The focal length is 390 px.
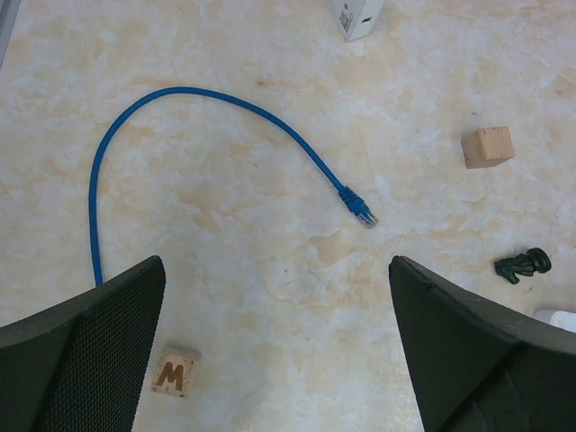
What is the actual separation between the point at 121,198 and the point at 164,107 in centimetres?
9.3

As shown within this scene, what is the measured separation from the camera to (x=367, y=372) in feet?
1.097

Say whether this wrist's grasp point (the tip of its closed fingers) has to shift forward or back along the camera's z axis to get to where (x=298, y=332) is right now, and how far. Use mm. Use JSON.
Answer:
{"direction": "forward", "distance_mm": 185}

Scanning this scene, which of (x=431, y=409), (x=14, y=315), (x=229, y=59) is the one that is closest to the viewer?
(x=431, y=409)

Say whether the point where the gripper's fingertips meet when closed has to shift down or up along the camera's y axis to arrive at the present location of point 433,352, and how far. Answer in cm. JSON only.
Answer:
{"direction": "down", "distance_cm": 1.8}

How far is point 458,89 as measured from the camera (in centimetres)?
39.6

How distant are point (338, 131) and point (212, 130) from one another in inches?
4.69

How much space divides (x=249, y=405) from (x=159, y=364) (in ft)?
0.275

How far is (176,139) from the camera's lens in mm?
355

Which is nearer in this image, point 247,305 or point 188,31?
point 247,305

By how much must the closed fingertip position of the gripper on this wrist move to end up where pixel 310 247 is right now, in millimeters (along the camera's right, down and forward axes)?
(24, 9, 200)

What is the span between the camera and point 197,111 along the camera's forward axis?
36.2cm

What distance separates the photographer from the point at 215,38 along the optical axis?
0.378m

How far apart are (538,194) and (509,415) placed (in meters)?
0.374

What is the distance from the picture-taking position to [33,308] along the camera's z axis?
314 millimetres

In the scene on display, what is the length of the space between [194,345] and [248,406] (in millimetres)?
67

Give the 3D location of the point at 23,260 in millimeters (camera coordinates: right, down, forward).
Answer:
(-224, 38, 321)

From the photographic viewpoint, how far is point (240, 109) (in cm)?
36.7

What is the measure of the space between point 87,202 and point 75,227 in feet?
0.077

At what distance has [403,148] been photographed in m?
0.377

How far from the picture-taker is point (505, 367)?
0.247 feet

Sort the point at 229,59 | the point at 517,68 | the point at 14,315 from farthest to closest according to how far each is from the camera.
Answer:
the point at 517,68
the point at 229,59
the point at 14,315

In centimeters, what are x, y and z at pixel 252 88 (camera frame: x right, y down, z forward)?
(-3.5, -12.2, 37.2)

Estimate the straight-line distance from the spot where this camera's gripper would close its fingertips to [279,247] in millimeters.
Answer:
197

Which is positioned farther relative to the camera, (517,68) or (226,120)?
(517,68)

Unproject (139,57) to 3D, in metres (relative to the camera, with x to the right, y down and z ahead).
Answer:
(-0.142, -0.152, 0.366)
